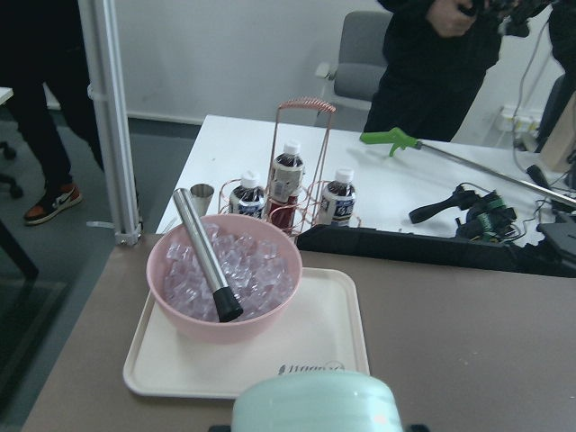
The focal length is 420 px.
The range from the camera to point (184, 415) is 48.1 centimetres.
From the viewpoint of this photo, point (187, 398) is 49.8 centimetres away.
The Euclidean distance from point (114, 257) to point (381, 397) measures 58.2 centimetres.
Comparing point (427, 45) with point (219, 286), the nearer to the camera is point (219, 286).
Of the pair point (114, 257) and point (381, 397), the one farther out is point (114, 257).
